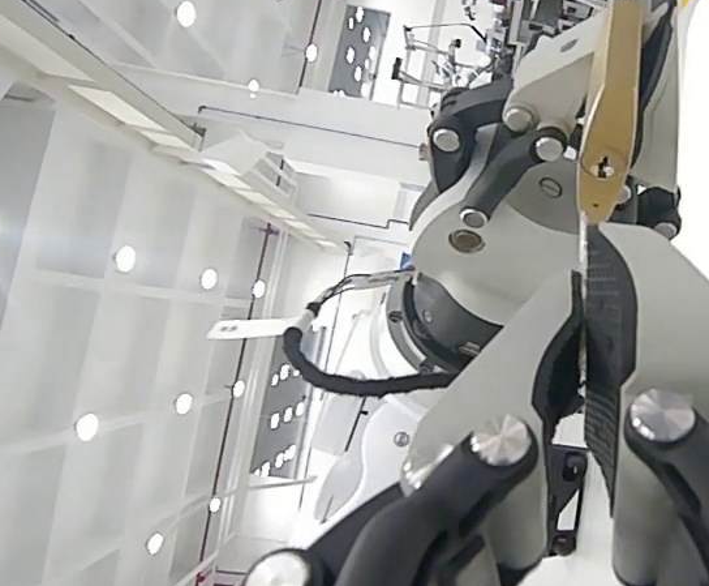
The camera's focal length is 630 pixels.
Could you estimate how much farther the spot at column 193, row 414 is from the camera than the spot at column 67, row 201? 1.82 m.
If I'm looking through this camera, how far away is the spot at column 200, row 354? 6.76 m.
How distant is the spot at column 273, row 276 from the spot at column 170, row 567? 3.02 m.
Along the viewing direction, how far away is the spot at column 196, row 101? 5.42 m.
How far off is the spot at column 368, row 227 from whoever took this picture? 7.01 m.
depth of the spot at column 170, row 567 6.72 m.
